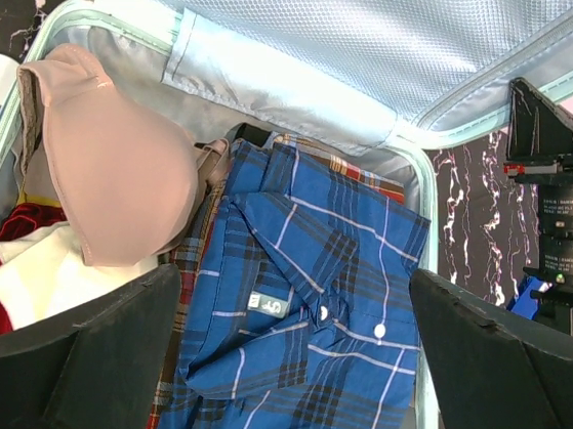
Between the beige padded garment located at (116, 171) and the point at (202, 220), the more distant from the lens is the point at (202, 220).
The point at (189, 275) is farther from the camera than the point at (52, 264) by 63 millimeters.
In the depth comparison of the point at (231, 152) and the point at (503, 174), the closer one is the point at (231, 152).
The point at (393, 189) is at a depth of 468 millimeters.
